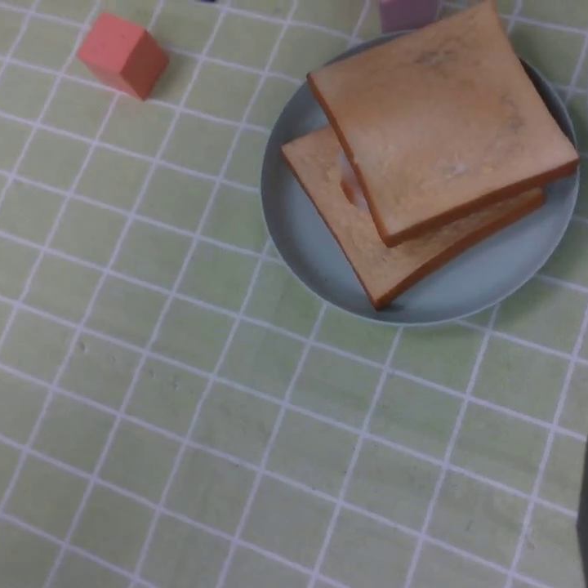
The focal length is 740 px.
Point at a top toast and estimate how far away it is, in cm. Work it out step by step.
Position in the image: (447, 131)
Opposite edges: (349, 161), (532, 85)
Span in pixels = √((532 - 349)² + (161 - 85)²) = 198 px
Real span ≈ 10.9 cm
Depth = focal length × real span / span in pixels = 740 × 10.9 / 198 = 40.7 cm
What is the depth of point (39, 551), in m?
0.43
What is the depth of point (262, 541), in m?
0.41
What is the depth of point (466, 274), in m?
0.43
